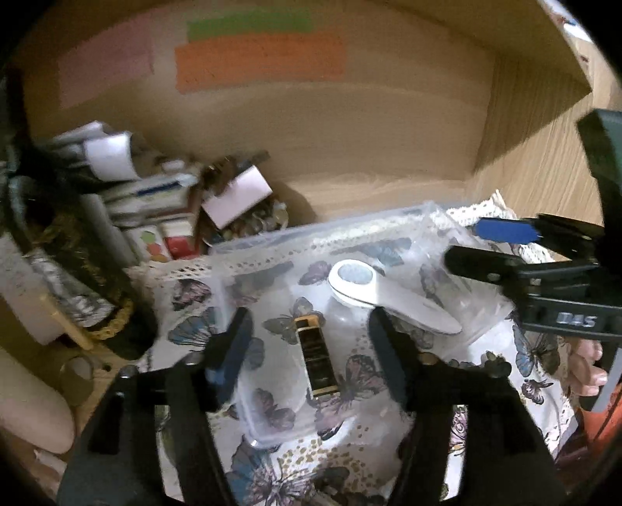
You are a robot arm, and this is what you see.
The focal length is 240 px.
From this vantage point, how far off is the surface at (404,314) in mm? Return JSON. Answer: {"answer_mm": 209}
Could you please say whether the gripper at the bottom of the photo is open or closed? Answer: Open
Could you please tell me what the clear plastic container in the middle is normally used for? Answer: Storing or holding small items
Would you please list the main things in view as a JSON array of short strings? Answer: ["black gripper jaws", "clear plastic container", "white handheld object with a rounded end", "small black and gold rectangular object", "butterfly-print cloth", "dark decorated bottle", "pink paper note", "green paper note", "orange paper note", "pile of small boxes and papers", "wooden panel", "part of a hand"]
